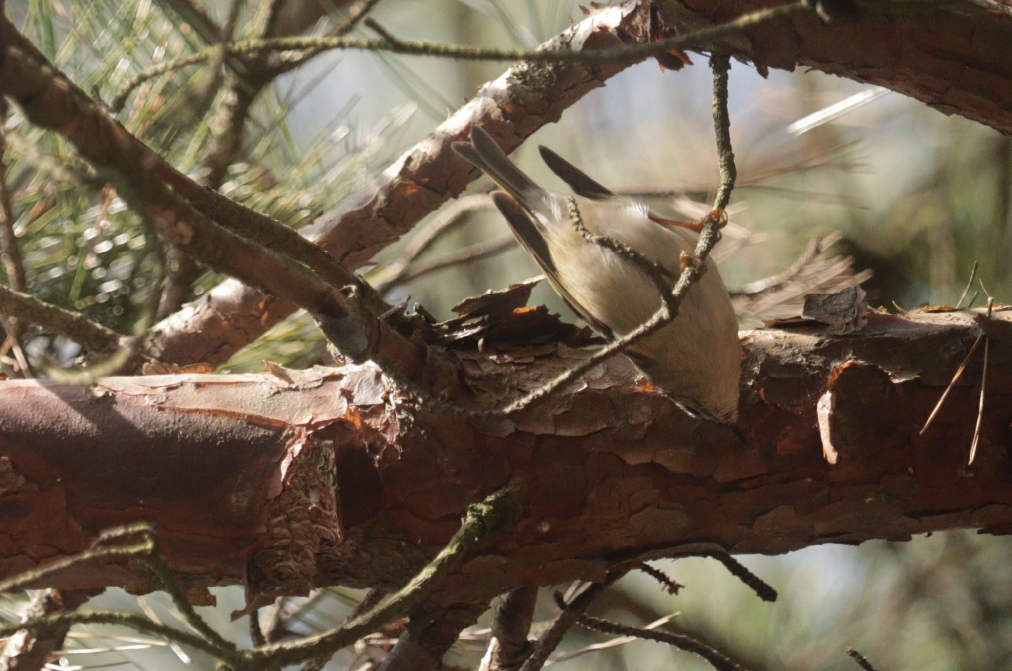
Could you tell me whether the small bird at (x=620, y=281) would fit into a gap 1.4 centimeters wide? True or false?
False
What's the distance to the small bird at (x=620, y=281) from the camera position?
Roughly 28.3 centimeters
